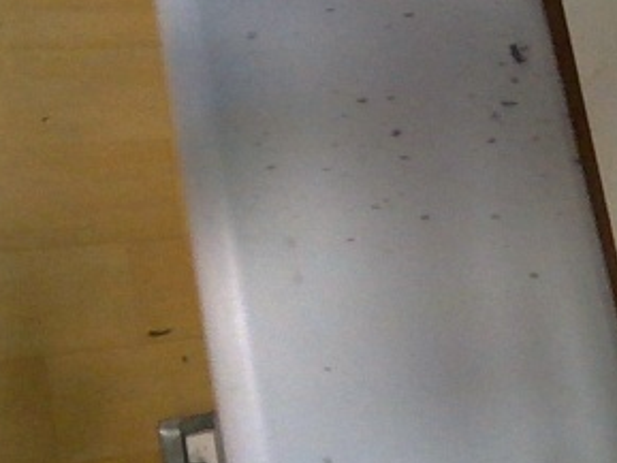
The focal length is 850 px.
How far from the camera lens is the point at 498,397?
0.859 feet

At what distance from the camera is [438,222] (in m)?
0.27

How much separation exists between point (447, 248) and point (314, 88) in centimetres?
6.6

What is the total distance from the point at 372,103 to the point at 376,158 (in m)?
0.02

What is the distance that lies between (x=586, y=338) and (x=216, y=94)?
0.14 metres

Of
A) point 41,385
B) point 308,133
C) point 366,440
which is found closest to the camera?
point 366,440

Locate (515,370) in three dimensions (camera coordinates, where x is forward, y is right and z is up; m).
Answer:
(0.266, 0.066, -0.044)

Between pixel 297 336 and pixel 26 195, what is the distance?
78.6 cm

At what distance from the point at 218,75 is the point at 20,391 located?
29.22 inches

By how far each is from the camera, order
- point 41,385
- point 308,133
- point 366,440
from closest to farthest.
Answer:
1. point 366,440
2. point 308,133
3. point 41,385

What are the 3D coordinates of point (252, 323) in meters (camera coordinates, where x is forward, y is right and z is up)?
(0.251, -0.016, -0.027)

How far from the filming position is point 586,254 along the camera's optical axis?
0.28m

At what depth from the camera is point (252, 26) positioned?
27.9cm

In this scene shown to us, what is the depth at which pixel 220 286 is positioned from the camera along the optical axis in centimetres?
25.3

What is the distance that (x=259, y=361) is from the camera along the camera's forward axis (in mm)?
248

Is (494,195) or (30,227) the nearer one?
(494,195)

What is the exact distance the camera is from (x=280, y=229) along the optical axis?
0.26 metres

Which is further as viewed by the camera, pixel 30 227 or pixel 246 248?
pixel 30 227

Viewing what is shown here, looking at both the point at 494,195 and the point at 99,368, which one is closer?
the point at 494,195

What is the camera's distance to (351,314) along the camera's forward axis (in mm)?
258

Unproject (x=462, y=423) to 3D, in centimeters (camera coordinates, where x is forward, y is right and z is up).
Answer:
(25.7, 4.7, -5.9)

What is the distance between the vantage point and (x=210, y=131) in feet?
0.87

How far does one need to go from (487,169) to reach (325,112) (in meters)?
0.06
